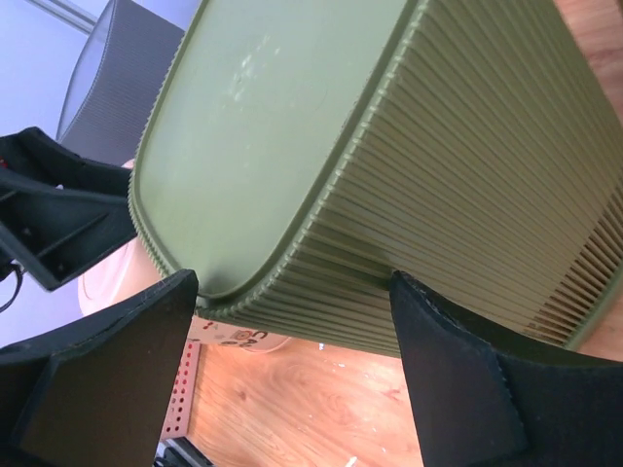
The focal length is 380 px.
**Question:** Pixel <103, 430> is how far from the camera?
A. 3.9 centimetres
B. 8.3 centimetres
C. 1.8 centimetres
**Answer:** B

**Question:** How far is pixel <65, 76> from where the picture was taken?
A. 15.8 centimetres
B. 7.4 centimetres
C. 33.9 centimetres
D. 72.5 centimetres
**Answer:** D

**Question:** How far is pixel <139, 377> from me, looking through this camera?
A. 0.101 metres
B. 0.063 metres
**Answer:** A

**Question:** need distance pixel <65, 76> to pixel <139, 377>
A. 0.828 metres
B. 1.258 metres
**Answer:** A

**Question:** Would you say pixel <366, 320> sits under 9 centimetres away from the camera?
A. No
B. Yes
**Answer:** A

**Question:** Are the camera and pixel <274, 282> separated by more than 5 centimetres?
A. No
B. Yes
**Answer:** B

